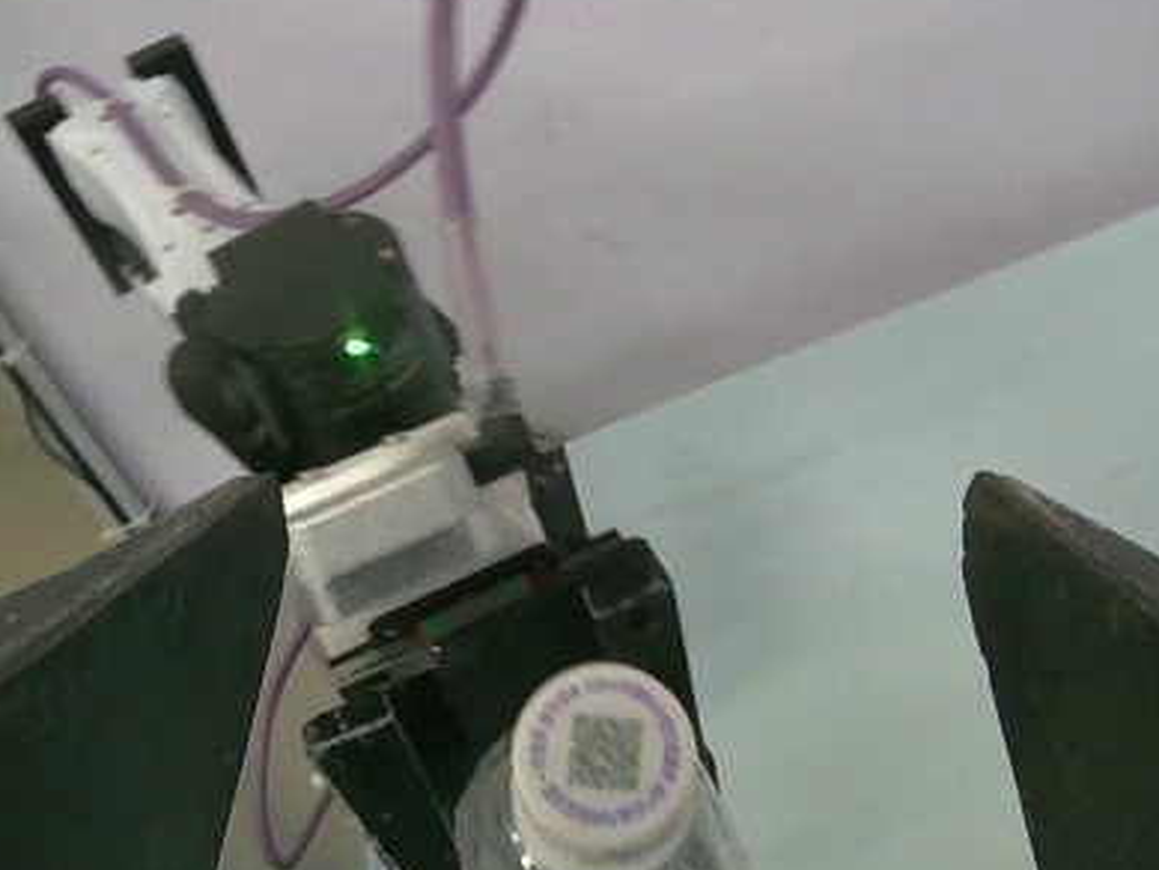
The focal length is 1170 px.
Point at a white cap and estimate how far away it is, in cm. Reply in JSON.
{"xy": [606, 770], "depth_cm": 19.1}
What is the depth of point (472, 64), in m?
0.795
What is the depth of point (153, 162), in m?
0.497
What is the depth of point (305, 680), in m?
0.770
